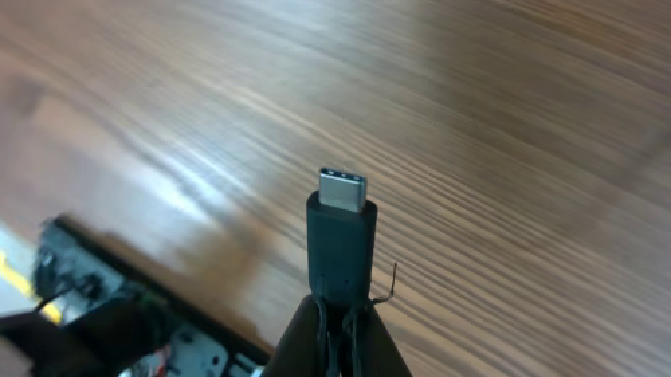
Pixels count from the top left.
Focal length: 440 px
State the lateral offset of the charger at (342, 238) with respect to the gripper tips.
Right 1 millimeter

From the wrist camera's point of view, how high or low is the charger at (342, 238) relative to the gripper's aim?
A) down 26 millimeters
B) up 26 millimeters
B) up 26 millimeters

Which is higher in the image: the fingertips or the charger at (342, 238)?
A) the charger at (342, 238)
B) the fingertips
A) the charger at (342, 238)

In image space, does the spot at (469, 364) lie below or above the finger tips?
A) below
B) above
A) below

